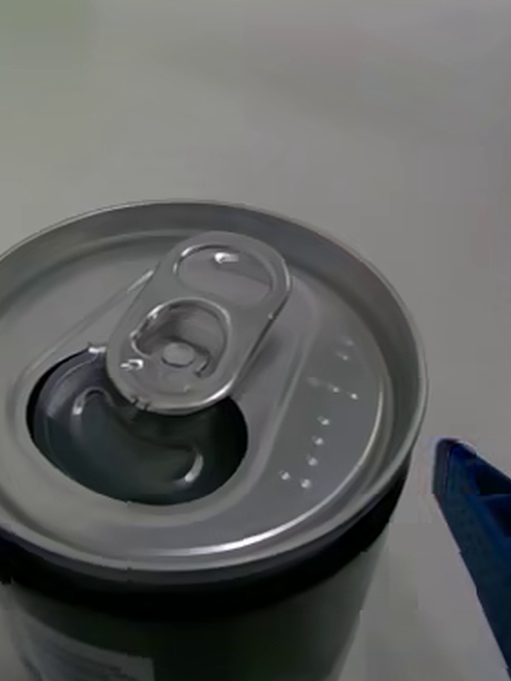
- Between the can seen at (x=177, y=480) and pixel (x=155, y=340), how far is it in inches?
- 0.6 inches
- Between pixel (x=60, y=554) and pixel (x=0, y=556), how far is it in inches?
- 0.3 inches
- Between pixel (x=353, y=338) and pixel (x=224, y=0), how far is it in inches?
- 15.8 inches
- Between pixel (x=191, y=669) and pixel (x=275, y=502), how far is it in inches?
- 0.8 inches
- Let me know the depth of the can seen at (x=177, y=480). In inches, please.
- 2.9 inches
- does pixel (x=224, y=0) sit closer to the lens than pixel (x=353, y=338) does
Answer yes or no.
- no
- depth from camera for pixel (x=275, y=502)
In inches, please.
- 2.7 inches
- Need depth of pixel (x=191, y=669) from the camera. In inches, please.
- 2.9 inches
